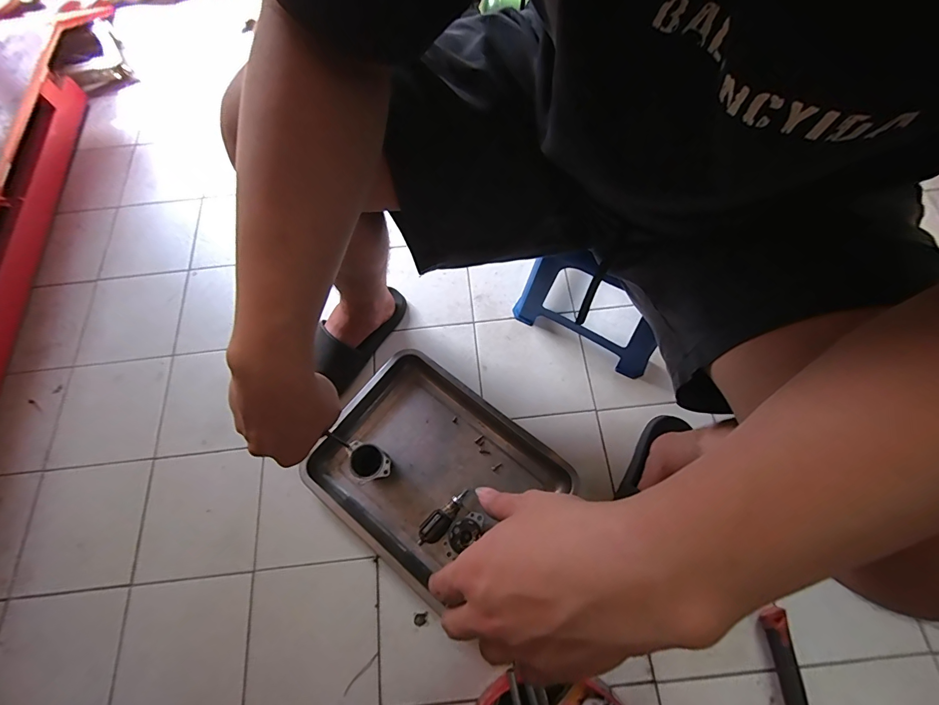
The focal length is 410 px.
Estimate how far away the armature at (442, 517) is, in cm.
65.3
